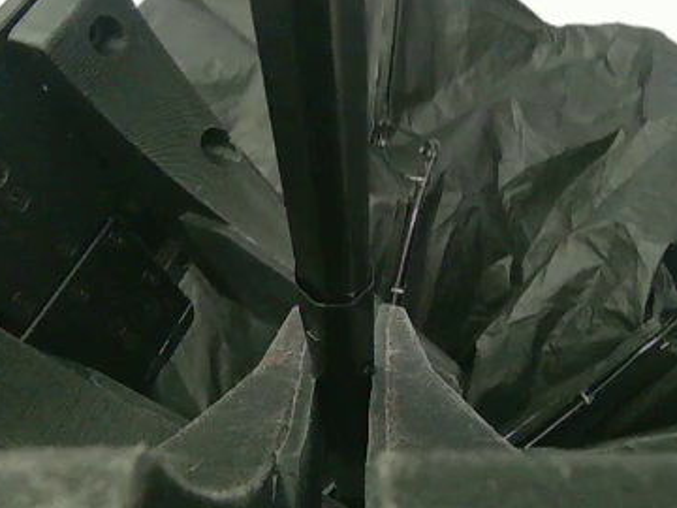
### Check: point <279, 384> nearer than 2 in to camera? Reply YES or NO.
NO

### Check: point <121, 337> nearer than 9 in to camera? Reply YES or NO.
YES

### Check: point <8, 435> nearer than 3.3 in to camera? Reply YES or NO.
NO

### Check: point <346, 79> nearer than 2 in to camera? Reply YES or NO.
NO

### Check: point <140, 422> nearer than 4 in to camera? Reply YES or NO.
NO

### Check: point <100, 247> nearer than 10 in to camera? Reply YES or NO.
YES

